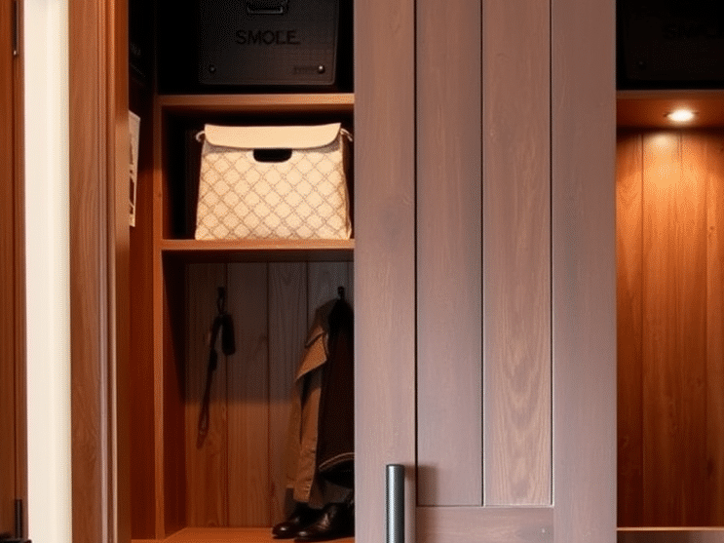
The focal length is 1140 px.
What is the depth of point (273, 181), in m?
2.717
